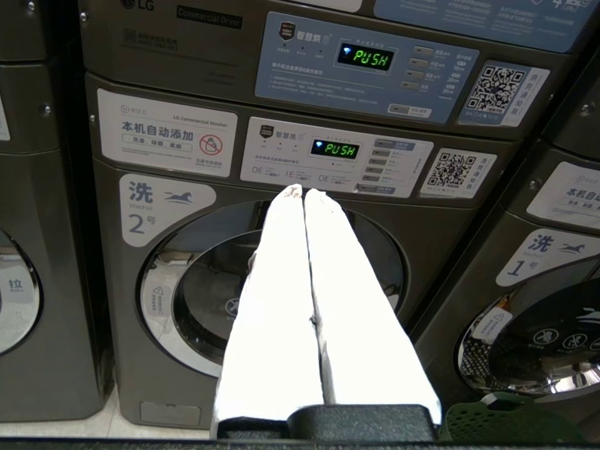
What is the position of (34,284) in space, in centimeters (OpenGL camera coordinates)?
(-49.7, -11.2, -72.8)

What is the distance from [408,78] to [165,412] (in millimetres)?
1000

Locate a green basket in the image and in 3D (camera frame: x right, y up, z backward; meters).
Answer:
[509,425], at (0.569, -0.549, -1.164)

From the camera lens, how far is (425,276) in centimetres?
84.4

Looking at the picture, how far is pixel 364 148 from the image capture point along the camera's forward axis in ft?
2.007

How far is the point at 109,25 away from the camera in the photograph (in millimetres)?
465

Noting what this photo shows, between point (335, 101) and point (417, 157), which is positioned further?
point (417, 157)

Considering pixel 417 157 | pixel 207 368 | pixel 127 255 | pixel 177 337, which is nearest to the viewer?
pixel 417 157

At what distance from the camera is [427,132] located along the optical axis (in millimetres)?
613

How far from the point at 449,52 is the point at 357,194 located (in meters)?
0.233

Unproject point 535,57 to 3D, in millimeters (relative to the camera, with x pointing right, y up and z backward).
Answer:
(307, 219, -565)

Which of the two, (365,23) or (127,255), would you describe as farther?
(127,255)

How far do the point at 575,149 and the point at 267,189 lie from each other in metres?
0.476

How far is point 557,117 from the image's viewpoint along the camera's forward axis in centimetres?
66.3

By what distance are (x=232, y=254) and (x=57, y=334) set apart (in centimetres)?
44.4

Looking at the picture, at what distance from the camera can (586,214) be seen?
732 mm

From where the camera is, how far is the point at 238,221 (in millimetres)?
685

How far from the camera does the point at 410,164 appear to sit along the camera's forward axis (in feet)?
2.115
